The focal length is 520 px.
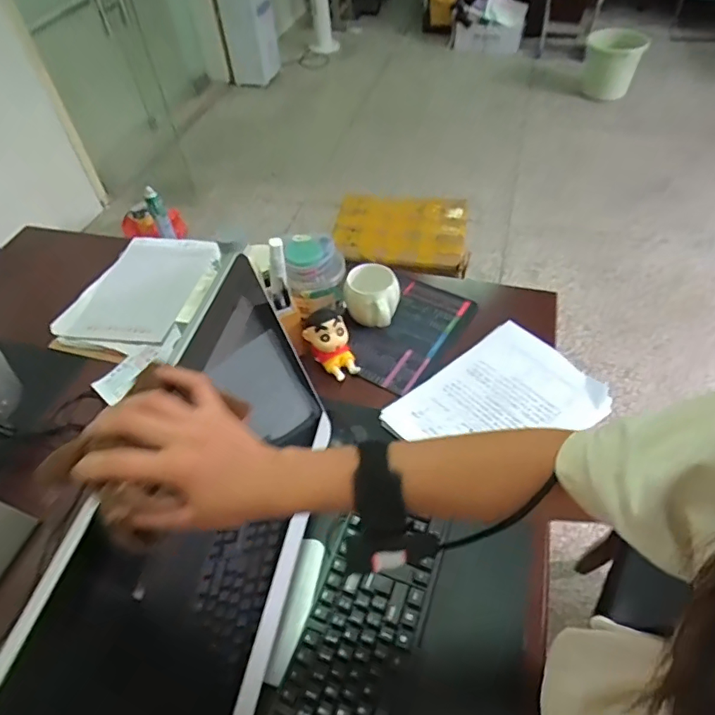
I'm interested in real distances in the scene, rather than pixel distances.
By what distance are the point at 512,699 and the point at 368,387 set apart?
45.6 cm

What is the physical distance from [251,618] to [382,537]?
1.036 feet

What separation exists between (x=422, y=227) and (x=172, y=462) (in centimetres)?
121.7

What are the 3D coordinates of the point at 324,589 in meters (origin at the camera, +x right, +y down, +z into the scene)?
(-0.039, 0.274, 0.617)

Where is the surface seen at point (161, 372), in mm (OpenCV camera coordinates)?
(-147, 11, 391)

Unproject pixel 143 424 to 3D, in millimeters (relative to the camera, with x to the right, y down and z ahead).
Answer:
(-143, 45, 350)

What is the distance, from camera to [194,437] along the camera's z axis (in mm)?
361

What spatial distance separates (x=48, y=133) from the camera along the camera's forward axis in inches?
79.41

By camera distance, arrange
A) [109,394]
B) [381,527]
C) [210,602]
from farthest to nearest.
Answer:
[109,394] → [210,602] → [381,527]

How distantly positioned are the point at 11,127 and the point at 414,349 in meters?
1.81

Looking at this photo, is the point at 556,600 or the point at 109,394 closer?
the point at 109,394

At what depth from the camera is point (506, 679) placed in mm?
554

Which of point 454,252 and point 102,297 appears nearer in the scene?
point 102,297

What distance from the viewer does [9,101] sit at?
1810mm

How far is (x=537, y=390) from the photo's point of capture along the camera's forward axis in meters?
0.81

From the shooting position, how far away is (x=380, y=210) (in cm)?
136.9

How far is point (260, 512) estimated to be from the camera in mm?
374

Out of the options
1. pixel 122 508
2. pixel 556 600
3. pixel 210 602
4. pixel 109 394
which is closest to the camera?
pixel 122 508

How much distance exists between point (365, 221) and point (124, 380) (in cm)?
75.3

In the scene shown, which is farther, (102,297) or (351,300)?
(102,297)

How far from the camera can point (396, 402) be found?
807 millimetres

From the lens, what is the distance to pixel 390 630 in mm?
592

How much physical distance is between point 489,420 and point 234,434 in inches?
19.48
